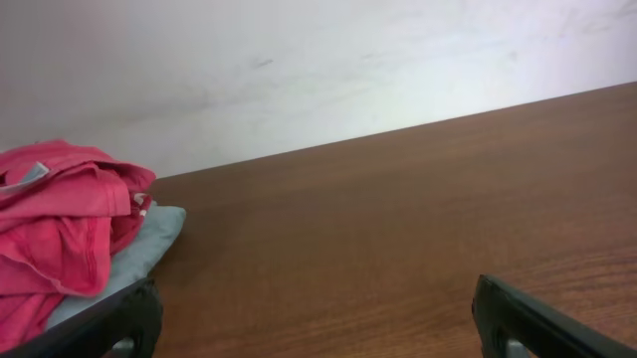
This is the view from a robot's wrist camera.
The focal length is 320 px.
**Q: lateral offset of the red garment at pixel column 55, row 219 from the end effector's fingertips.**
Left 23.7 centimetres.

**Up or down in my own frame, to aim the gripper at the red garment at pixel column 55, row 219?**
Down.

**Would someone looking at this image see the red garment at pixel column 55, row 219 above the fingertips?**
Yes.

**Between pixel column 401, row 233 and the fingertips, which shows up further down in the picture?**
The fingertips.

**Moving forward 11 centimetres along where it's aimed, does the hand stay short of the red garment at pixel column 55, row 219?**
Yes.

